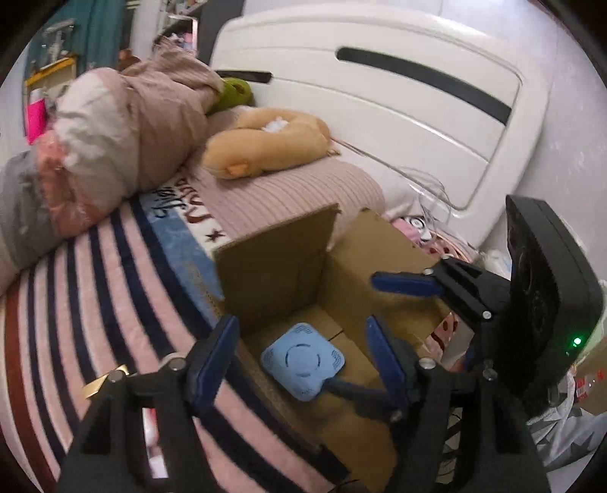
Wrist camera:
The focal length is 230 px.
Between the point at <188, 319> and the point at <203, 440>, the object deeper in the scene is the point at <188, 319>.
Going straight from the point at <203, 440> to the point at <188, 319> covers 0.174 meters.
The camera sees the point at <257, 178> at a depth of 0.447 meters.
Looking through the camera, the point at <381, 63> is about 0.451 meters away.
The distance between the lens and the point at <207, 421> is 0.207 meters.
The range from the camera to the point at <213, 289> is 0.344 meters.
